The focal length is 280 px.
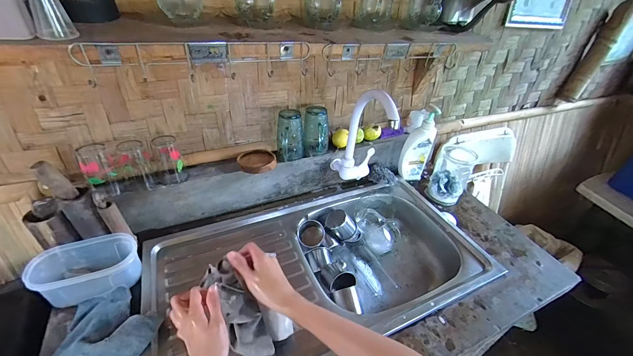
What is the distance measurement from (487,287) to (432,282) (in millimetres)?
139

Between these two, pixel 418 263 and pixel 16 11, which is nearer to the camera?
pixel 16 11

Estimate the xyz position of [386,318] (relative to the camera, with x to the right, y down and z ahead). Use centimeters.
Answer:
(13.8, 27.6, 54.8)

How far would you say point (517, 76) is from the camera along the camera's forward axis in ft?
3.778

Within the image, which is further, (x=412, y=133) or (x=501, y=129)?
(x=501, y=129)

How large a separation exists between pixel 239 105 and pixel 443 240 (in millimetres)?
646

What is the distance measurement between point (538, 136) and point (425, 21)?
1077mm

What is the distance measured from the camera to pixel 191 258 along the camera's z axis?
64.0 centimetres

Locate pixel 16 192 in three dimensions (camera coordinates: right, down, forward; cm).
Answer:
(-62.5, 3.0, 58.1)

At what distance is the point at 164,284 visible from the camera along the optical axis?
578mm

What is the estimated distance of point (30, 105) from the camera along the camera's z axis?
21.04 inches

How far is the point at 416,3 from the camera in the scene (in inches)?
27.84

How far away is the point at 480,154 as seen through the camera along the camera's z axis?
1.180 m

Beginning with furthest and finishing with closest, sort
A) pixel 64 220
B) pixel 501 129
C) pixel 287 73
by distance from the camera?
pixel 501 129
pixel 287 73
pixel 64 220

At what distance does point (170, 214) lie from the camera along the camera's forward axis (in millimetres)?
687

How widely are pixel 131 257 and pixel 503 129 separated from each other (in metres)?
1.345

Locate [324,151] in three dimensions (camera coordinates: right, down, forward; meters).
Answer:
(0.022, -0.075, 0.800)

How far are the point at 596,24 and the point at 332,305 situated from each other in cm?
162.2

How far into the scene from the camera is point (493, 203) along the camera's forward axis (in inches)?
49.10

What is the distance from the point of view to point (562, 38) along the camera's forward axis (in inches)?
46.60

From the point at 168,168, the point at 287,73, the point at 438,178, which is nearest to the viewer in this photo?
the point at 168,168

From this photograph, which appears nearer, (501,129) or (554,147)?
(501,129)

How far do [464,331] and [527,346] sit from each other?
1.344 m
